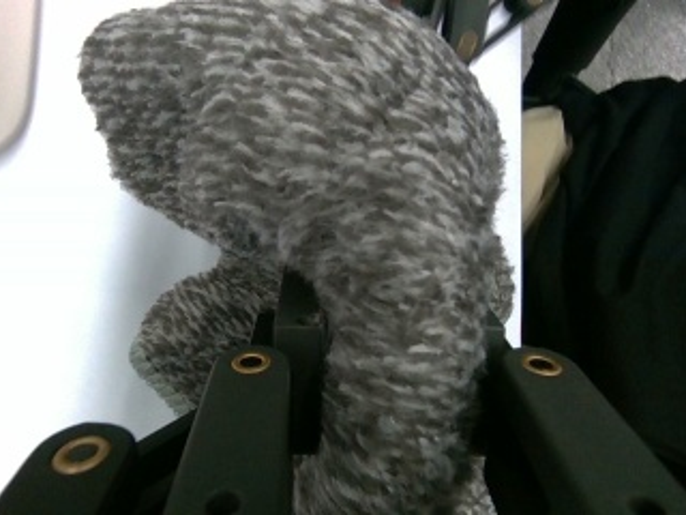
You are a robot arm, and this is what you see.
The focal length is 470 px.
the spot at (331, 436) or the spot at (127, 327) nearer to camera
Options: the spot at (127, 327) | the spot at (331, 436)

the spot at (331, 436)

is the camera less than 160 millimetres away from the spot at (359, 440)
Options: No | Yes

Yes

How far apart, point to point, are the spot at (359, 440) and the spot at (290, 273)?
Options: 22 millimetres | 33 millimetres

33 millimetres

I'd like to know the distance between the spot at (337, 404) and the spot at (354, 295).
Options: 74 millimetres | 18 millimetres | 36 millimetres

18 millimetres

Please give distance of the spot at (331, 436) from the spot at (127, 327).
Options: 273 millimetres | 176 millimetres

176 millimetres

